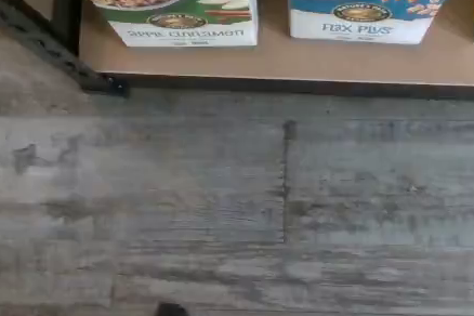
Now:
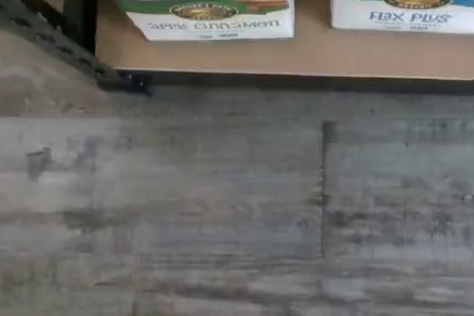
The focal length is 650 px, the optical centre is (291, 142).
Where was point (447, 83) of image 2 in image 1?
[393, 87]
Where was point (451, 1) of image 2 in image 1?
[390, 15]
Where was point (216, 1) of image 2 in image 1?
[188, 12]
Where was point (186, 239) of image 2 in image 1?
[161, 227]
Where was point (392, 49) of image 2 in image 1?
[344, 56]
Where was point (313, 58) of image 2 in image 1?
[274, 64]
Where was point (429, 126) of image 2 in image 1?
[378, 125]
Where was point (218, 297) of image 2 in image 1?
[189, 279]
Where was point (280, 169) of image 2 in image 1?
[246, 164]
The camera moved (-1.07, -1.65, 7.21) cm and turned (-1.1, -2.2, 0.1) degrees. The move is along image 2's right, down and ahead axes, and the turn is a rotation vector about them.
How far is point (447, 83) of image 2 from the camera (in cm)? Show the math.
In image 1: (393, 87)
Lens distortion: small
With the camera's turn undone = (393, 87) rotated by (1.1, 2.2, -0.1) degrees = (419, 74)
Shift in x = 419 - 447 = -28 px
Pixels from centre = 419 - 291 = 128 px
Depth = (focal length * move right - pixels from centre * move ahead) / shift = (650 * (-1.07) - 128 * 7.21) / (-28) = (-695.5 - 922.88) / (-28) = -1618.38 / (-28) = 57.8 cm
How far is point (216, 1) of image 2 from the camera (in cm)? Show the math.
In image 1: (188, 12)
Lens distortion: small
With the camera's turn undone = (188, 12) rotated by (1.1, 2.2, -0.1) degrees = (213, 0)
Shift in x = 213 - 216 = -3 px, too small to triangulate
Depth by eye: about 46.2 cm
